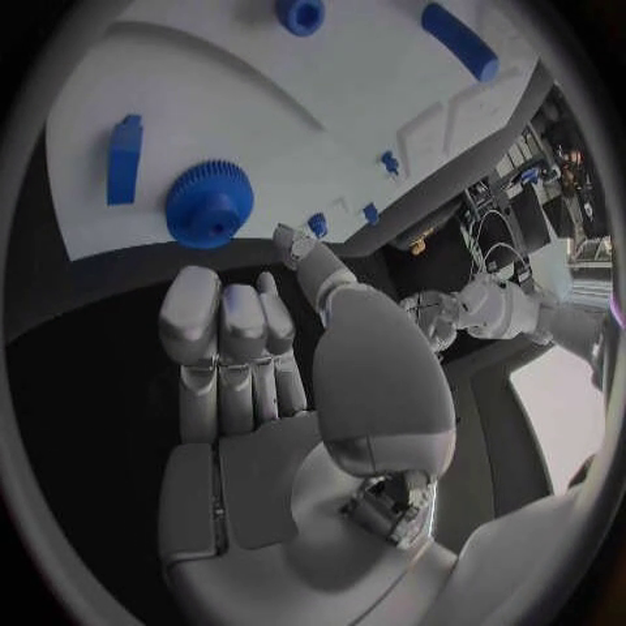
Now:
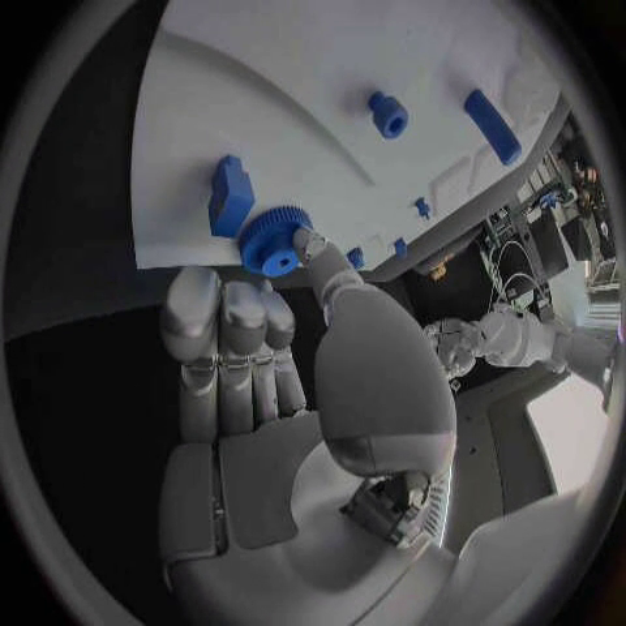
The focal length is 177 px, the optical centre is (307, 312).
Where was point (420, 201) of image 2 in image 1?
[387, 155]
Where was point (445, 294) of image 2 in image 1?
[423, 267]
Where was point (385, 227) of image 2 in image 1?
[349, 189]
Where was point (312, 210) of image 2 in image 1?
[247, 165]
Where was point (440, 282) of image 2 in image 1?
[419, 257]
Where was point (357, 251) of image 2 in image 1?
[320, 217]
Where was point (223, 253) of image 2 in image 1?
[155, 230]
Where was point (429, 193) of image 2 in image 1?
[397, 146]
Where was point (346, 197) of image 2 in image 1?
[289, 147]
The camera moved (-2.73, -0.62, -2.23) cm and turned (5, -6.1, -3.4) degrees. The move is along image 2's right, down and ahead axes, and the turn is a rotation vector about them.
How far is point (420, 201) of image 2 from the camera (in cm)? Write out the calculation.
Same point in image 1: (387, 155)
Lens distortion: too large to triangulate
Depth ≈ 16.4 cm
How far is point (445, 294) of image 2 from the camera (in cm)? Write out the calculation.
Same point in image 1: (423, 267)
Lens distortion: too large to triangulate
Depth ≈ 206.9 cm
